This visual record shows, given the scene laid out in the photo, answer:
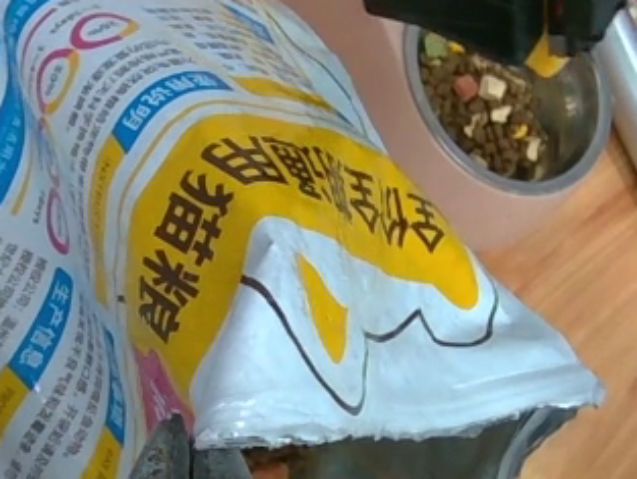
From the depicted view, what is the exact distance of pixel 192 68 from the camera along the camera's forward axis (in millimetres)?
208

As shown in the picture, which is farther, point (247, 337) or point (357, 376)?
point (357, 376)

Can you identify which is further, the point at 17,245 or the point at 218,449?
the point at 17,245

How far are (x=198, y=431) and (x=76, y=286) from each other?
0.289ft

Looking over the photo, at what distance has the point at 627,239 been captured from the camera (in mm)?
584

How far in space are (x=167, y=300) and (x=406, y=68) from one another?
1.089 feet

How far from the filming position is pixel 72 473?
0.197m

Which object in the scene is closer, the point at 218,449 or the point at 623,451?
the point at 218,449

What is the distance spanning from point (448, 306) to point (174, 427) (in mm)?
115

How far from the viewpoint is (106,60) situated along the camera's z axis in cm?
21.3

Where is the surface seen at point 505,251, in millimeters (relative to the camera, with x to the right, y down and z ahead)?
(108, 8, 538)

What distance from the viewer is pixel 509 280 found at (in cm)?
53.2

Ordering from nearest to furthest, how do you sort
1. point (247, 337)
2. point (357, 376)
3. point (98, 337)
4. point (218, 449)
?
point (218, 449) < point (247, 337) < point (357, 376) < point (98, 337)

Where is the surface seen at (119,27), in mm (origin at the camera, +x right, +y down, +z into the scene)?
(-51, -53, 223)

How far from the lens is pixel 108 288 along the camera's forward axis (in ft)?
0.602

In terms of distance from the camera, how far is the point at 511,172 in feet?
1.740

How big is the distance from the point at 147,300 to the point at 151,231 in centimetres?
1.5

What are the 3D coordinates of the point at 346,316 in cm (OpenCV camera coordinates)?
(0.5, 1.5, 17.4)

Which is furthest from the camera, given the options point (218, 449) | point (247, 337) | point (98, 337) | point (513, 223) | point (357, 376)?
point (513, 223)

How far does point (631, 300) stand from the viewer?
572 millimetres

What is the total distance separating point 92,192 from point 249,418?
0.255 feet

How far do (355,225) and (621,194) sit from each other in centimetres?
42.7

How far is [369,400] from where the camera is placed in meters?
0.165
